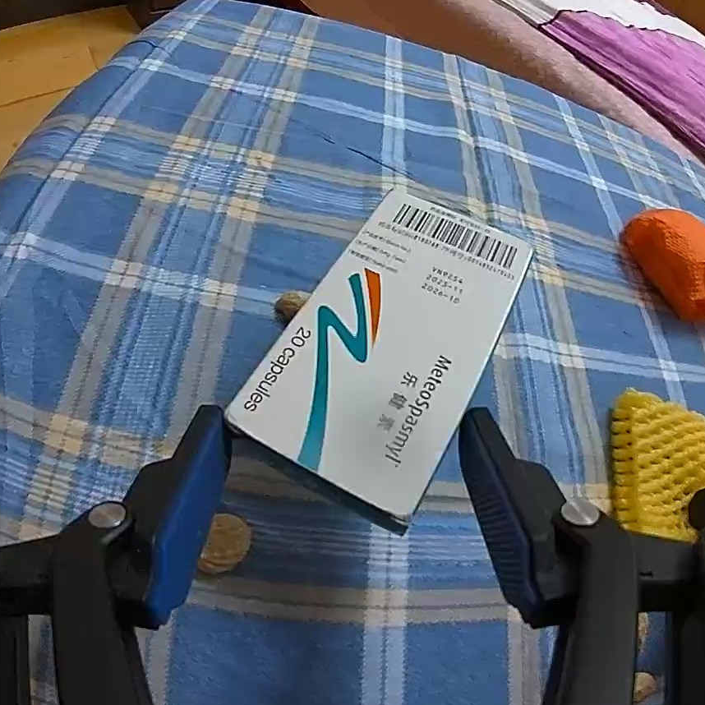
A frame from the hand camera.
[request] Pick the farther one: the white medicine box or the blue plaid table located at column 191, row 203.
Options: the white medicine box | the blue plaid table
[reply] the blue plaid table
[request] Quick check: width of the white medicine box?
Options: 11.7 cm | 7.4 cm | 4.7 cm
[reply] 4.7 cm
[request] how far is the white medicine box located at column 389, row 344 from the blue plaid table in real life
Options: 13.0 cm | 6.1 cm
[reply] 13.0 cm
